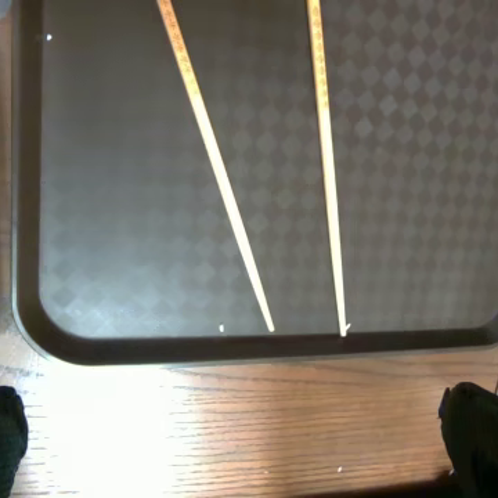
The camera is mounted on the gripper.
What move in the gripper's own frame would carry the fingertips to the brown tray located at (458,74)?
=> right by 16.7 centimeters; up by 4.4 centimeters; forward by 28.0 centimeters
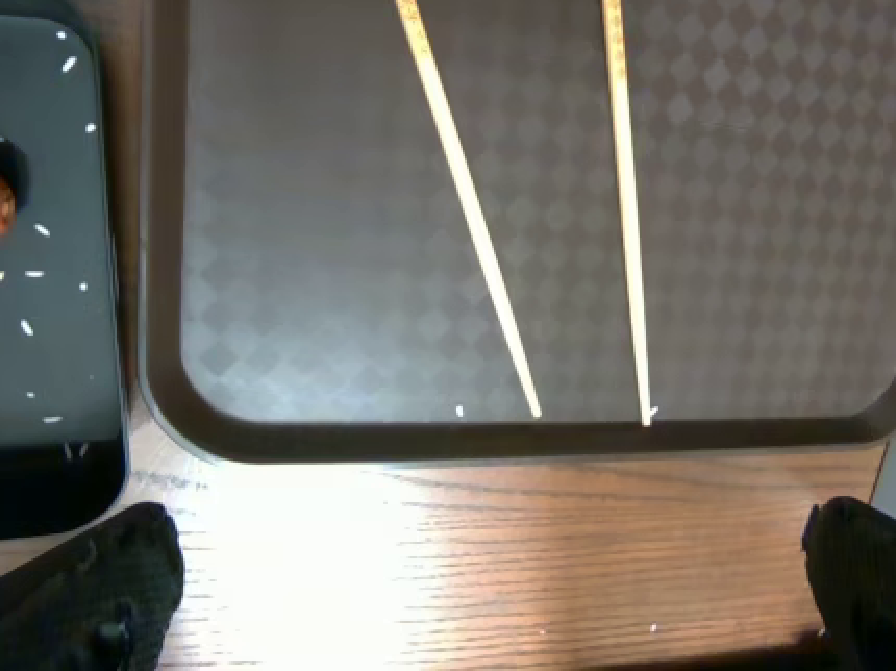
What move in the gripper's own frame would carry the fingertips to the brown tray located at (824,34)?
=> right by 16.4 centimeters; up by 4.3 centimeters; forward by 28.1 centimeters
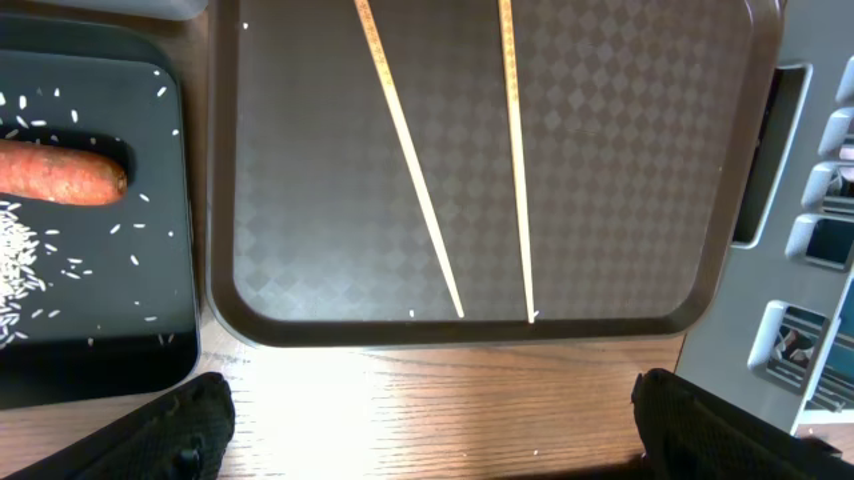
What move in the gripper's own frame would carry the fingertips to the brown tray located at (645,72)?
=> right by 16.4 centimeters; up by 4.3 centimeters; forward by 28.1 centimeters
